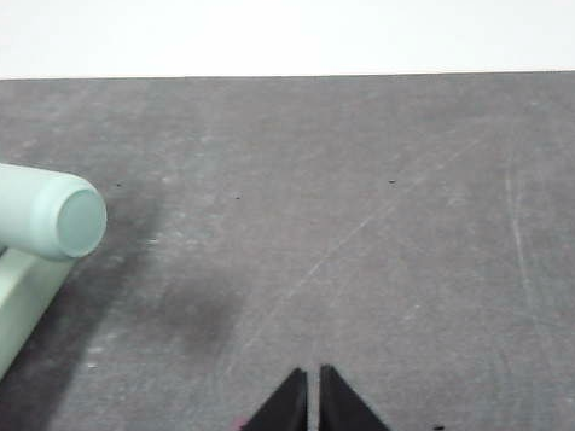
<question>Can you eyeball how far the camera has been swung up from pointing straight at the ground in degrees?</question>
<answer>59</answer>
